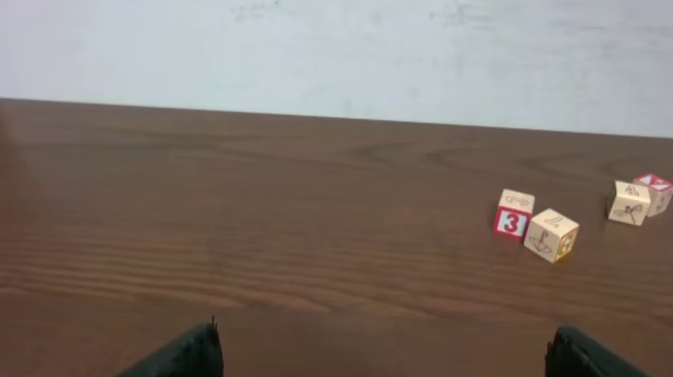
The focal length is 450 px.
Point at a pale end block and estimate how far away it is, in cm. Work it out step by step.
Location: (629, 205)
Opposite edges: (625, 223), (635, 184)
Span in pixels = sqrt((635 - 625)^2 + (223 - 184)^2) = 40 px
True span: about 3.8 cm
Distance = focal length * true span / span in pixels = 450 * 3.8 / 40 = 42.8 cm
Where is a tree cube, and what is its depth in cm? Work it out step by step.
Location: (553, 231)
Opposite edges: (529, 223), (571, 246)
Span in pixels = sqrt((571 - 529)^2 + (246 - 223)^2) = 48 px
True span: about 4.0 cm
Distance = focal length * true span / span in pixels = 450 * 4.0 / 48 = 37.5 cm
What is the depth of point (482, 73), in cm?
57.8
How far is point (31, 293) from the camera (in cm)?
32.4
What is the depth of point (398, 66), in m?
0.577
